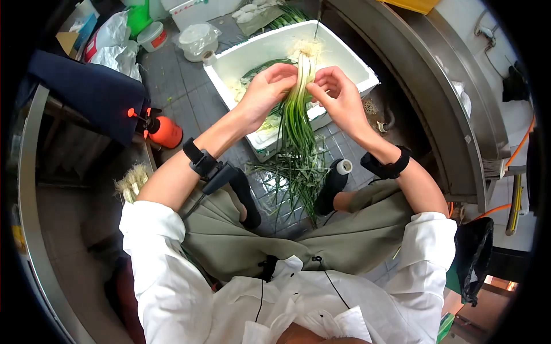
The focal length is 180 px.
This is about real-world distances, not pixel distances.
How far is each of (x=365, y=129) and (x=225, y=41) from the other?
1172mm

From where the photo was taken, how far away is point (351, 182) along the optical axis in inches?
33.09

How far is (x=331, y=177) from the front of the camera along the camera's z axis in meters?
0.79

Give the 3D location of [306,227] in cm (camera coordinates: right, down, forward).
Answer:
(15.8, 26.8, 80.0)

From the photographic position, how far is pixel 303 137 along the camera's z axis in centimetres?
37.9

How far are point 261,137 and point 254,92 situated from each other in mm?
289

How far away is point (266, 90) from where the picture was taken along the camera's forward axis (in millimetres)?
245

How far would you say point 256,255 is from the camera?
0.39m

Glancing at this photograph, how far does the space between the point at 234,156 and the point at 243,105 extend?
596mm

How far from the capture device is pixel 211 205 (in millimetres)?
361

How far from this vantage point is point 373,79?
1.871 feet

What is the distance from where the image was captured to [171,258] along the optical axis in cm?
20.1

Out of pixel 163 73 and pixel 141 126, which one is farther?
pixel 163 73

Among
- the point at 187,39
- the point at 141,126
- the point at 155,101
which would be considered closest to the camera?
the point at 141,126

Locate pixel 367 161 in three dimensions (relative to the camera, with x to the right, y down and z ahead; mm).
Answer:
(188, -20, 315)

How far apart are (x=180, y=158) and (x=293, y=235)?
2.267 feet

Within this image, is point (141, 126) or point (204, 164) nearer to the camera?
point (204, 164)

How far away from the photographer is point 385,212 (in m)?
0.34

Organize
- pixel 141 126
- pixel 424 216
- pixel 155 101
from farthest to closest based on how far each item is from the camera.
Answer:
pixel 155 101, pixel 141 126, pixel 424 216

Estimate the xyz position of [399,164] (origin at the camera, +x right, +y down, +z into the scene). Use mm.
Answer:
(217, -13, 246)

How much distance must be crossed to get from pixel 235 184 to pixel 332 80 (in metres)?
0.63

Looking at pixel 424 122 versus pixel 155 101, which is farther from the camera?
pixel 155 101

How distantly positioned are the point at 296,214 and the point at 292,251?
399mm
